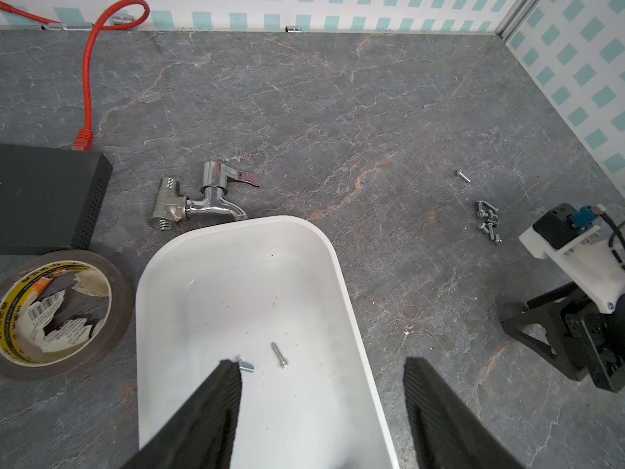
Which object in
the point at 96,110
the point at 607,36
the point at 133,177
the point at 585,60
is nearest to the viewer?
the point at 133,177

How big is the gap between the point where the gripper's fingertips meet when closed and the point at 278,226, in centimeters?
16.6

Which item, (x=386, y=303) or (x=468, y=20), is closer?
(x=386, y=303)

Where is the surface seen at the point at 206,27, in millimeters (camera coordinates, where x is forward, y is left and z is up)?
(445, 182, 333)

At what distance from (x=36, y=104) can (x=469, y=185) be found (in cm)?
58.2

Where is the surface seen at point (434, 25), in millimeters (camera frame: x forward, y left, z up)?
(588, -284, 453)

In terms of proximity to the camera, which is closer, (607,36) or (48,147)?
(48,147)

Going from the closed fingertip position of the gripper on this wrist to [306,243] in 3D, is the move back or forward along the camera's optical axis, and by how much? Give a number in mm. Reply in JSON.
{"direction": "forward", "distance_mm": 167}

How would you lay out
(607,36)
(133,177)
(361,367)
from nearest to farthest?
(361,367)
(133,177)
(607,36)

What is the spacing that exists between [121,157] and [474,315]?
456 millimetres

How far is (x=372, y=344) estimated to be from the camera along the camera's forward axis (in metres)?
0.282

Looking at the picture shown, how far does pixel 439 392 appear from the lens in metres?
0.075

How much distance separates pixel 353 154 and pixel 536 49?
0.651 metres

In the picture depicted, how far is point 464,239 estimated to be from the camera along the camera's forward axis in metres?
0.360

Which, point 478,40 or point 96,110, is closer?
point 96,110

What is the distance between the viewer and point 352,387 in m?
0.237

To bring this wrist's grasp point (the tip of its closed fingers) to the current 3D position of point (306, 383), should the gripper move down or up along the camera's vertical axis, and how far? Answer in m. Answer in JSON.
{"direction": "down", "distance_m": 0.086}

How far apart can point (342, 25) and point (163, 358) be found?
60.4 cm

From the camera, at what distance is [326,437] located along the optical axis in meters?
0.242

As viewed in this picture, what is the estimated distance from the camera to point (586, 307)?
246mm

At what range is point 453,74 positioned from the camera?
51.0cm

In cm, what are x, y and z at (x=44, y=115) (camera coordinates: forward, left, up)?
(30.8, 31.2, 13.0)

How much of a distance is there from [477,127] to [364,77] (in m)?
0.220

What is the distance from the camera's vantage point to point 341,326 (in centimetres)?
24.0

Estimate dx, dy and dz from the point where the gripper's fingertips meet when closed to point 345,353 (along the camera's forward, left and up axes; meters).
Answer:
(0.144, -0.028, -0.054)

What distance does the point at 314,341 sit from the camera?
0.270 meters

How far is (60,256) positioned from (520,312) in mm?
508
